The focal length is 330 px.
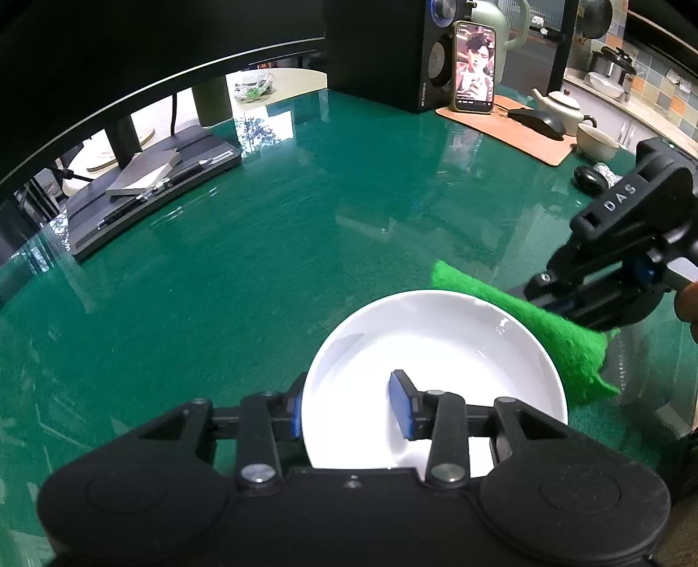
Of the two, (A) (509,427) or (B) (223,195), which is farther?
(B) (223,195)

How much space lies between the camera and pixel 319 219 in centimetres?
26.5

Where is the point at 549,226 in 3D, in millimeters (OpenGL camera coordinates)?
(189, 72, -268)

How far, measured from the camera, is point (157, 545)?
3.4cm

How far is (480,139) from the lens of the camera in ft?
1.230

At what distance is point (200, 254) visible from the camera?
24.1 centimetres

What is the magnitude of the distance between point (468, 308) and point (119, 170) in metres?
0.436

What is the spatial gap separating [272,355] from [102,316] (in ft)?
0.512

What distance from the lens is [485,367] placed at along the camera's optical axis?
148 millimetres

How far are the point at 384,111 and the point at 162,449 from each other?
0.492 metres

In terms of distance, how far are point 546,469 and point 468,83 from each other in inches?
20.51

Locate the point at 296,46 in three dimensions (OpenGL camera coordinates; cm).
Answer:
(-6.9, 30.7, -29.8)

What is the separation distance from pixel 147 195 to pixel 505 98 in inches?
25.52

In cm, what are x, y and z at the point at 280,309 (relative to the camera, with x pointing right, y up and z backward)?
(-4.8, -0.6, -20.9)

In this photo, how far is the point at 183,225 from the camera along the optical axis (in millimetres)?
265

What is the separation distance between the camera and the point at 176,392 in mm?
171

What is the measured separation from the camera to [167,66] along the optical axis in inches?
8.67

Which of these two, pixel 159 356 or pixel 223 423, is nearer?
pixel 223 423

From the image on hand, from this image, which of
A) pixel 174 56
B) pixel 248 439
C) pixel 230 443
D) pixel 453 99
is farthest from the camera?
pixel 453 99

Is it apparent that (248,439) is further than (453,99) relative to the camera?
No

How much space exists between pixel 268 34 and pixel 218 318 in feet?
1.049

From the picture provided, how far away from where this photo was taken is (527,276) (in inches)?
8.95

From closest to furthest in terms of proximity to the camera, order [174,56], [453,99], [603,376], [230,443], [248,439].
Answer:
1. [248,439]
2. [230,443]
3. [603,376]
4. [174,56]
5. [453,99]
